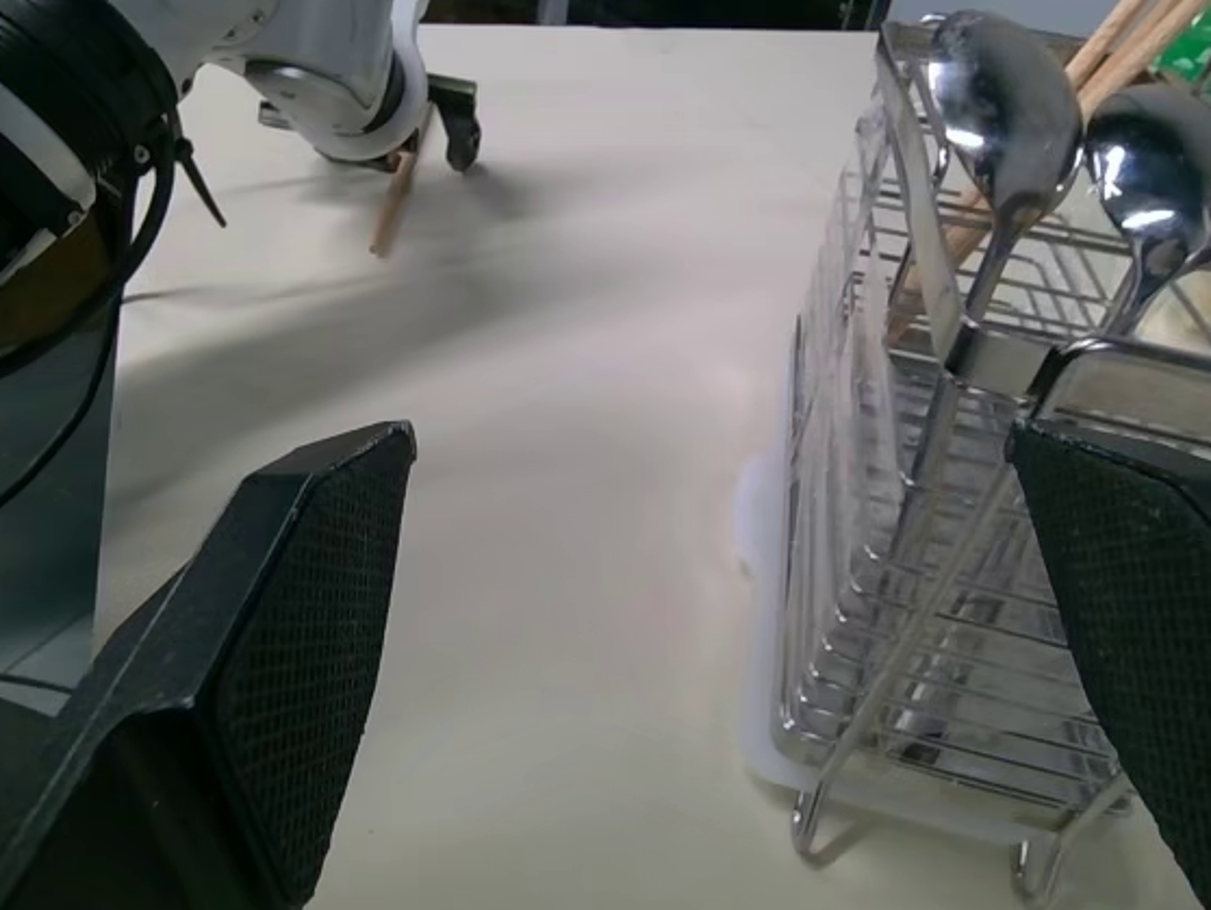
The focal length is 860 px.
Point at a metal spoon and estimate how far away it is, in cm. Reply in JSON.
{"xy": [1005, 96], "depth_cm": 18.0}
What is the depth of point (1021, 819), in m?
0.207
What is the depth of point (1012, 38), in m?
0.185
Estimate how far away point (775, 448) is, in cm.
32.9
